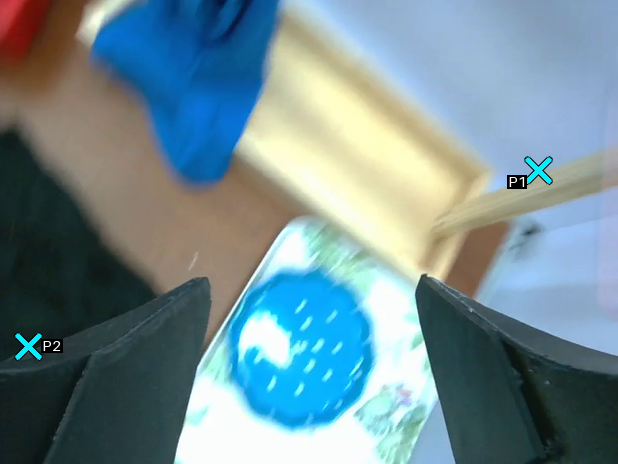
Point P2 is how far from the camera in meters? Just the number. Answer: 0.377
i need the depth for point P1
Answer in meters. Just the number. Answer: 0.623
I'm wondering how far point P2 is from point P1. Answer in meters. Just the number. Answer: 0.735
